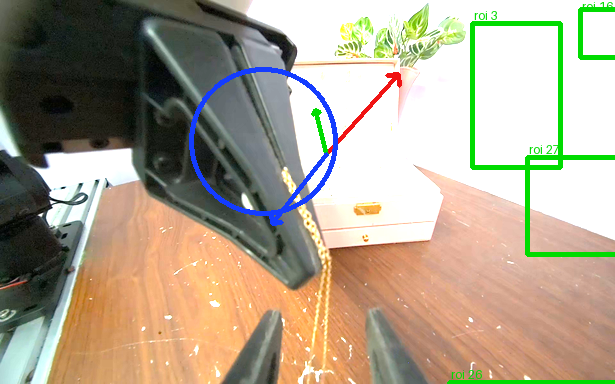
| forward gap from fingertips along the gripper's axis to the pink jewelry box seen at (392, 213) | 8.3 inches |
